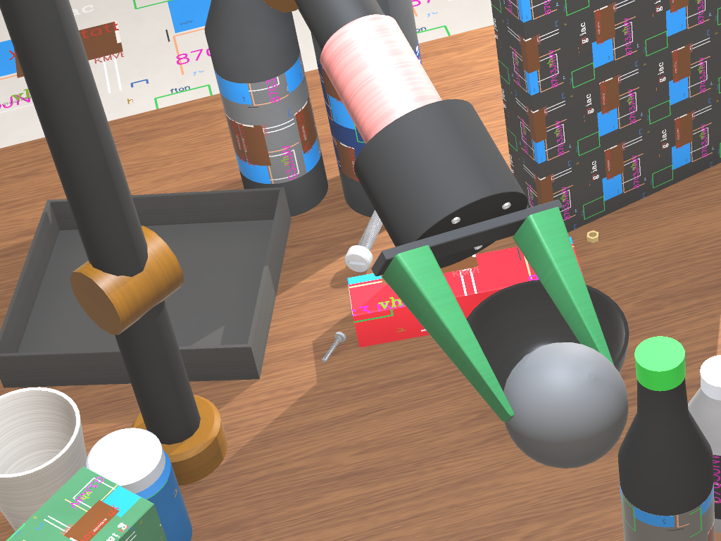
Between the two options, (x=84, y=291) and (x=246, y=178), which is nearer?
(x=84, y=291)

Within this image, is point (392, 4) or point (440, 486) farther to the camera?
point (392, 4)

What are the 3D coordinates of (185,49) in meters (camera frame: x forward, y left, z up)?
(2.922, 0.293, 0.369)

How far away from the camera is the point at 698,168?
1.529 m

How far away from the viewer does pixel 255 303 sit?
149.0 centimetres

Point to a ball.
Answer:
[566,405]

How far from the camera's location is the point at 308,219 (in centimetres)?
156.8

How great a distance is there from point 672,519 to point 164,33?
2.010 m

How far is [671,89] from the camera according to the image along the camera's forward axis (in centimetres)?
146.0

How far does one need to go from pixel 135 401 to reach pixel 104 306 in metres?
0.214

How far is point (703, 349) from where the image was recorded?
1375mm

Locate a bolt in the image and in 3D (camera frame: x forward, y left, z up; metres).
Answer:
(361, 251), at (1.491, -0.001, 0.016)

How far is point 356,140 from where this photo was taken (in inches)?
59.03

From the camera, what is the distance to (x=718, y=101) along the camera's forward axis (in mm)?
1494

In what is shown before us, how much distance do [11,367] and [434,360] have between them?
1.148ft

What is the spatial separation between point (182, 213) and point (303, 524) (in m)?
0.383

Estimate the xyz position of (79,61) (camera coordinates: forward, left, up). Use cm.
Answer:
(111.9, 18.0, 13.4)

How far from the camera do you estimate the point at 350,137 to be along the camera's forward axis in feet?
4.923

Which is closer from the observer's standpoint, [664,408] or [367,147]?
[367,147]
